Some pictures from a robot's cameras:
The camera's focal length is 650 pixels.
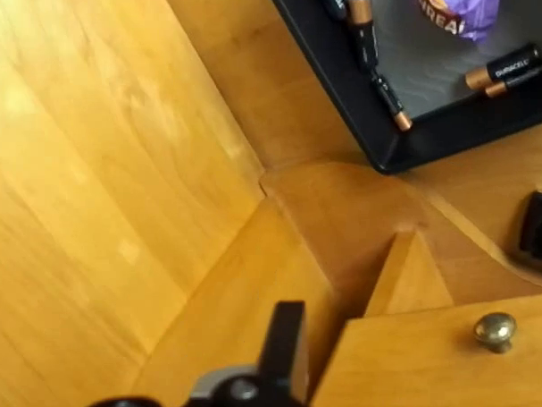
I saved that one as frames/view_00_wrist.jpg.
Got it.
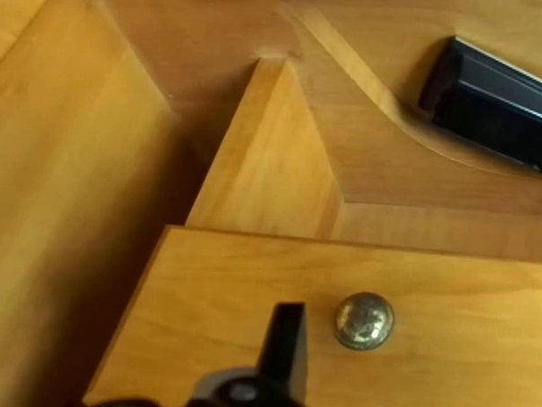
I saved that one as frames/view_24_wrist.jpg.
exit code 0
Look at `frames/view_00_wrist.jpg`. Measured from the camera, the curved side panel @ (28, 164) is 38 cm away.
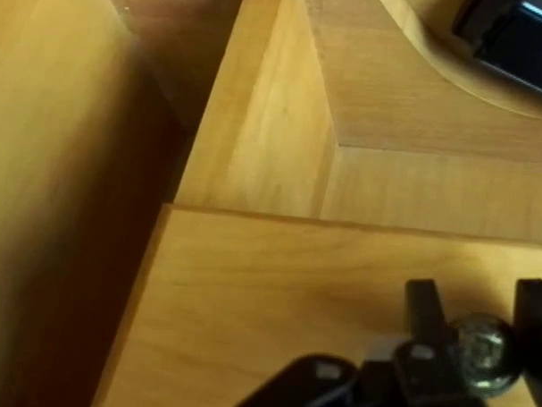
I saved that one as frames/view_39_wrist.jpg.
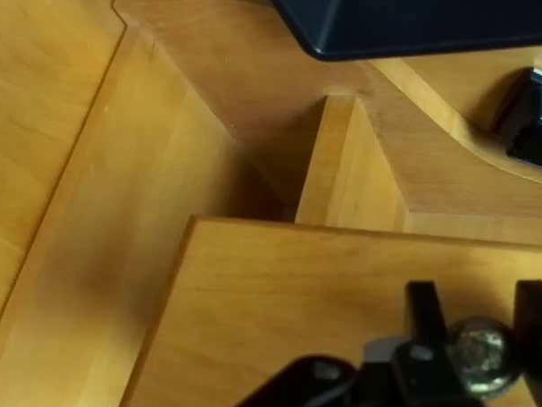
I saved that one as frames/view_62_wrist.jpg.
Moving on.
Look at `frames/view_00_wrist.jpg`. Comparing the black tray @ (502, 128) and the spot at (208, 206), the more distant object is the spot at (208, 206).
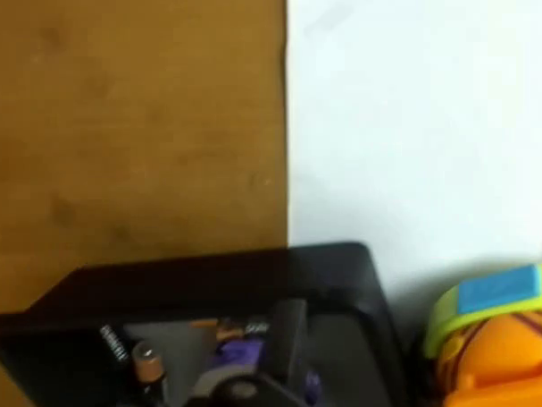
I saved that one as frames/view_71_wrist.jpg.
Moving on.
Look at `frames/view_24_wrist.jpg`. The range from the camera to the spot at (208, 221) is 32 cm.
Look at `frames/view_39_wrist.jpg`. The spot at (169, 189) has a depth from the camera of 40 cm.
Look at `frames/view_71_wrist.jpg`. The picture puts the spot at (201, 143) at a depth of 25 cm.
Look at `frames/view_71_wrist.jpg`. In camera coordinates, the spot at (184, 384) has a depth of 33 cm.
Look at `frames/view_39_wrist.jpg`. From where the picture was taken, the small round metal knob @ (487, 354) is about 15 cm away.
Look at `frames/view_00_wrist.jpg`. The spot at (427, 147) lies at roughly 44 cm from the camera.
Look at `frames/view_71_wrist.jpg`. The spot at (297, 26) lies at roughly 21 cm from the camera.
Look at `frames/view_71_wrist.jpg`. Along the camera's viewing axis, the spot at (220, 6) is 22 cm out.
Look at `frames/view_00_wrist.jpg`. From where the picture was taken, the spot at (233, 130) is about 54 cm away.
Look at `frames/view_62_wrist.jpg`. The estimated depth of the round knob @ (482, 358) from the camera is 16 cm.
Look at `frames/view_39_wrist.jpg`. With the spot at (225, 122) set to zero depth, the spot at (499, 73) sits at 4 cm.
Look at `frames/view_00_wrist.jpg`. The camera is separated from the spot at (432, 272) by 50 cm.
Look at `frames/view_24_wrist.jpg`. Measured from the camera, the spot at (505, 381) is 21 cm away.
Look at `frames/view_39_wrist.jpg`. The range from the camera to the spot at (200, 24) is 34 cm.
